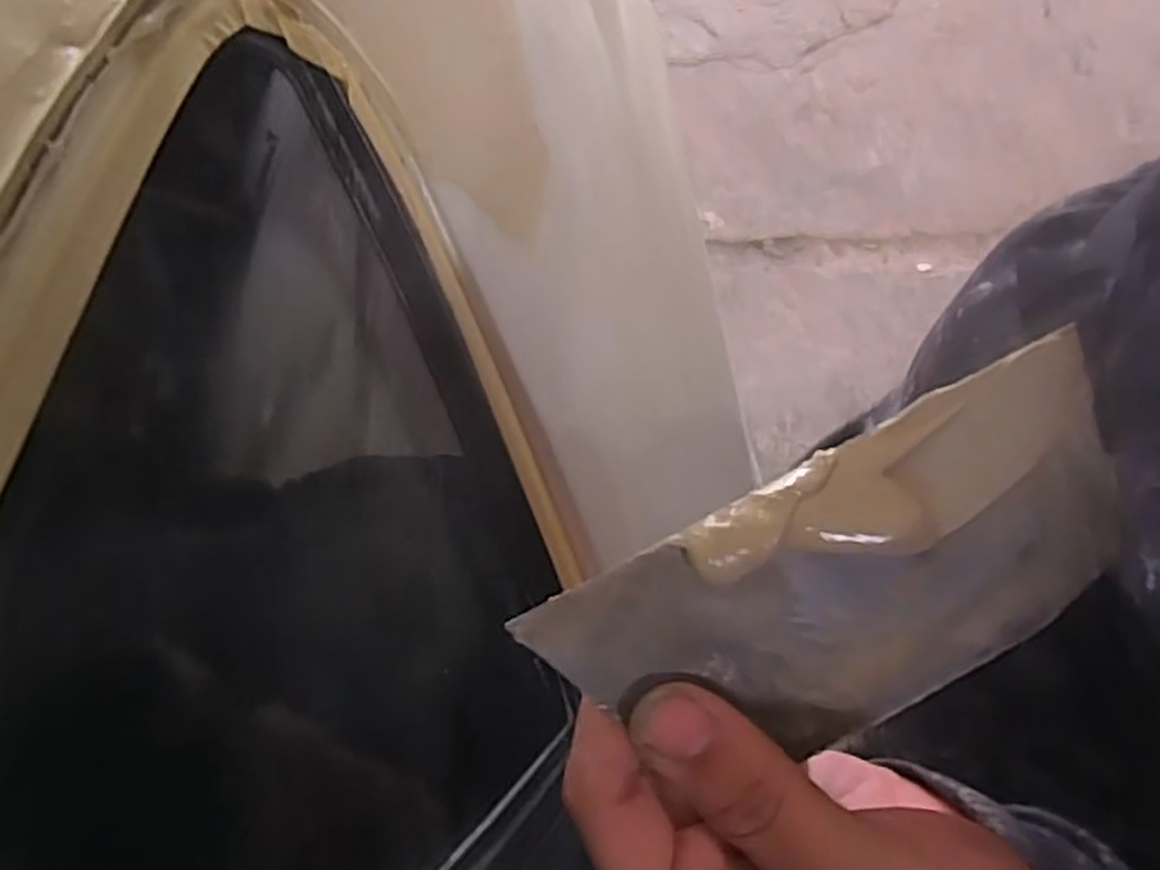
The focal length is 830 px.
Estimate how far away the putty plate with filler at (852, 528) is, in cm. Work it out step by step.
Edges: (522, 646), (1080, 339)
Real size ≈ 15.4 cm
Size in the image = sqrt((1080 - 522)^2 + (646 - 339)^2) = 637 px
Distance = focal length * real size / size in the image = 830 * 15.4 / 637 = 20.1 cm
